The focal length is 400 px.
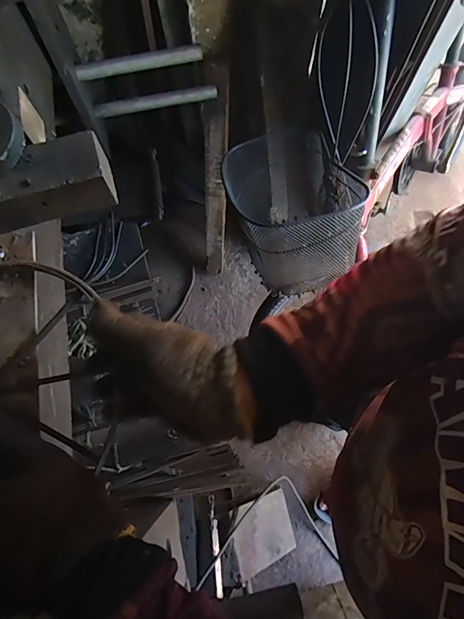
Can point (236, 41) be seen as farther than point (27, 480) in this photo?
Yes

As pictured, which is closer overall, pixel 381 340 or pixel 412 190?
pixel 381 340

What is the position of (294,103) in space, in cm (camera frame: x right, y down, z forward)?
(15.5, -50.9, 99.1)

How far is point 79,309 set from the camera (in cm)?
94.1

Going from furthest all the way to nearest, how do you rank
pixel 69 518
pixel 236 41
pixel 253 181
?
pixel 253 181
pixel 236 41
pixel 69 518

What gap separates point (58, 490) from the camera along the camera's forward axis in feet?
0.889

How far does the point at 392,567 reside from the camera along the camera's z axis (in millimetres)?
282

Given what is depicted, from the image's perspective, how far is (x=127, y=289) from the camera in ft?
3.078

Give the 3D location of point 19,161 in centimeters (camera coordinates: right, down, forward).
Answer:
(-18.3, -12.8, 34.7)

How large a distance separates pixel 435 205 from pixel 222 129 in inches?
35.57

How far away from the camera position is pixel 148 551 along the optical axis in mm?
283

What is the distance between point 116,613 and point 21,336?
222 mm

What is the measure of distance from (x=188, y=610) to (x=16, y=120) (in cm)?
40.2

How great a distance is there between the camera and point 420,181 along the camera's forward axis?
4.748ft

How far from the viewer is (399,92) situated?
0.744 metres

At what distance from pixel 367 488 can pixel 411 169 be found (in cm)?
123.6

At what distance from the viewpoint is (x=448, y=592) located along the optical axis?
0.804ft

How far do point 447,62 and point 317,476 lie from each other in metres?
1.206

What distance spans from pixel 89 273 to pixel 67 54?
46.4 centimetres

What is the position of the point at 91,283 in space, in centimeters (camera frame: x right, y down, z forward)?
(-32.6, -6.1, 93.2)

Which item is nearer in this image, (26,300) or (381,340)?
(381,340)

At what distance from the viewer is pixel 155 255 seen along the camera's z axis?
143.0 centimetres

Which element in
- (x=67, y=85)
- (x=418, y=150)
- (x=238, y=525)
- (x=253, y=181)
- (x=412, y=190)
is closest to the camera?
(x=67, y=85)
